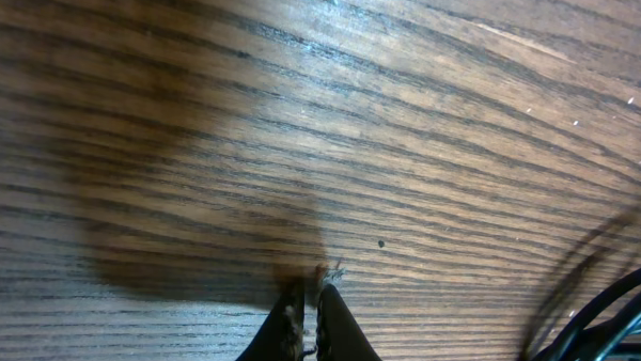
**Which has the larger distance to the camera, point 194,47 or point 480,97?**
Point 480,97

**Which has the larger distance to the camera, point 272,153 or point 483,214?**
Point 483,214

**Which has the larger distance to the camera, point 610,178 or point 322,218?**
Point 610,178

**What's the 3D distance point 483,214 to point 480,97?**
Roughly 36 mm

**How far off is point 366,241 from whoever took this picture?**
Roughly 96 mm

